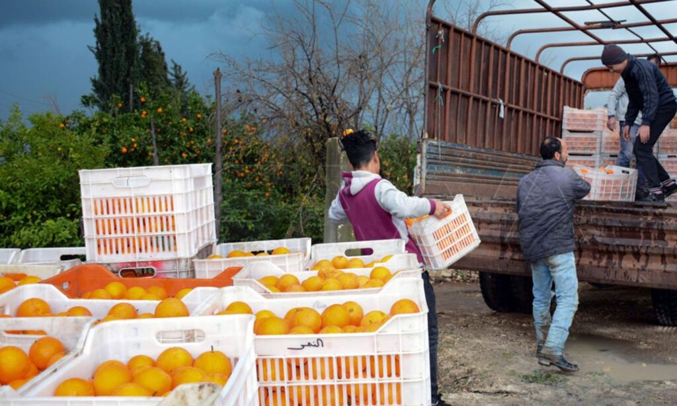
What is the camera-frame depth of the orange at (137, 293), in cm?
343.9
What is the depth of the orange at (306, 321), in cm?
261.9
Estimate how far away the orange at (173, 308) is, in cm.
274.4
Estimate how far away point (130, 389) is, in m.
1.916
